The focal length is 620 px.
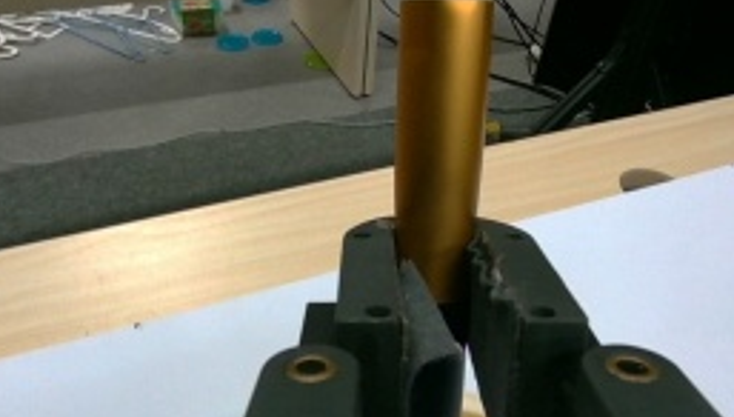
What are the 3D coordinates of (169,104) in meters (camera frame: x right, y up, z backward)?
(-0.521, 0.275, -1.664)

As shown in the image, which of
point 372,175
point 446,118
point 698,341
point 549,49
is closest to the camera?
point 446,118

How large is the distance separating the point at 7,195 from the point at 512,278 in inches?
58.98

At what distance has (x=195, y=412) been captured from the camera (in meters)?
0.257

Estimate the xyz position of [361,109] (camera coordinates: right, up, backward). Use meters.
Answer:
(-0.014, 0.267, -1.706)

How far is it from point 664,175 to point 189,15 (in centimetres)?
176.6

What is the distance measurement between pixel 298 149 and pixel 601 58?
0.745 metres

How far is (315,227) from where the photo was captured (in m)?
0.384

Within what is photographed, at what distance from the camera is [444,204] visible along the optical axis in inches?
3.62

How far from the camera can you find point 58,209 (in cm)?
132.6

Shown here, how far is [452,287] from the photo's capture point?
0.325 ft

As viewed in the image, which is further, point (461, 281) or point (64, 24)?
point (64, 24)

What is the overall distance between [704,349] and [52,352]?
1.012 feet

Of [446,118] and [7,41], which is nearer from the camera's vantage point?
[446,118]

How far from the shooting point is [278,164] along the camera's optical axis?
1.495m

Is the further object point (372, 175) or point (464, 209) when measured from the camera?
point (372, 175)

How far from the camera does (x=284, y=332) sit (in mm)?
292

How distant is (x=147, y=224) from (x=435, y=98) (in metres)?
0.324

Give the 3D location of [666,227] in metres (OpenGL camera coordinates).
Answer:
(0.183, -0.011, -0.372)

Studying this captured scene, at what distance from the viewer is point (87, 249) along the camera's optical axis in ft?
1.172

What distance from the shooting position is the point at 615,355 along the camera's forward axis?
2.62 inches

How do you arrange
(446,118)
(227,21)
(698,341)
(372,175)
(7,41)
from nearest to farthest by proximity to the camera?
(446,118) → (698,341) → (372,175) → (7,41) → (227,21)

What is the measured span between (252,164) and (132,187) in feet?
0.896
